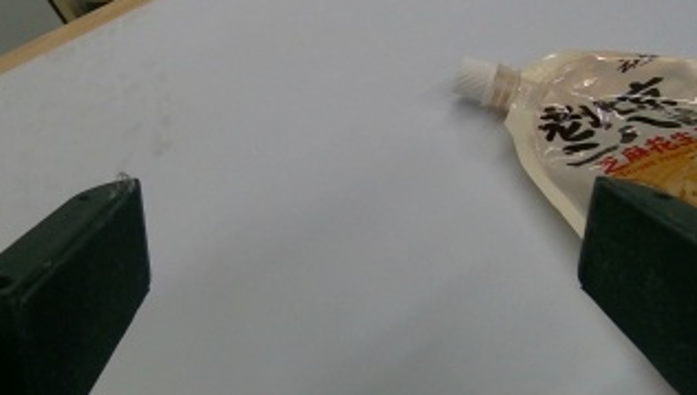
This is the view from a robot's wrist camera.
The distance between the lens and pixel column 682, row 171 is seventeen centimetres.
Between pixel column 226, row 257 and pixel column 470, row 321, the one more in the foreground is pixel column 470, row 321.
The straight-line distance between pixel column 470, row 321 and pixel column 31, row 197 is twenty-three centimetres.
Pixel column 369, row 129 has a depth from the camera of twenty-four centimetres.
